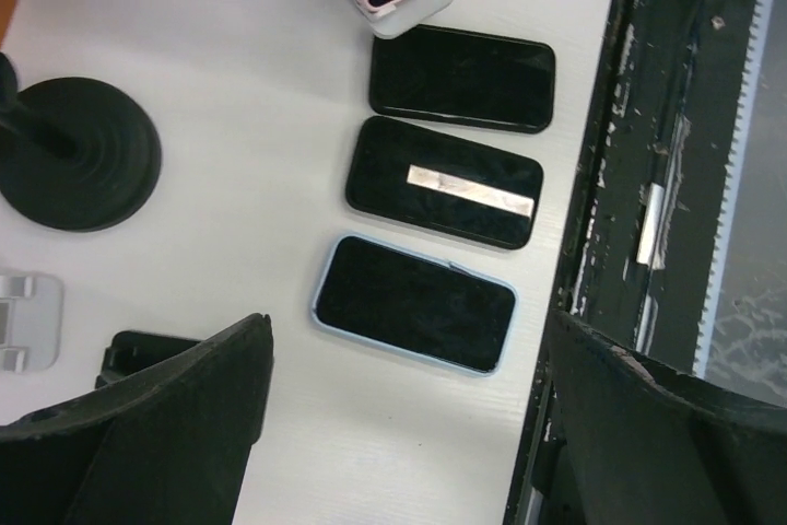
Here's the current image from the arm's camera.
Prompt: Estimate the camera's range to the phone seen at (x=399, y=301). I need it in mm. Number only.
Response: 358

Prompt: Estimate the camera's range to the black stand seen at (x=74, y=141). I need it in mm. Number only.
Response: 328

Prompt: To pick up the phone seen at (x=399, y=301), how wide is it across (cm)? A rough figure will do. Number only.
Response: 7

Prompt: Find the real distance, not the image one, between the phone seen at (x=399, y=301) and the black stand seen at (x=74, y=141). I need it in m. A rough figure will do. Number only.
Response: 0.26

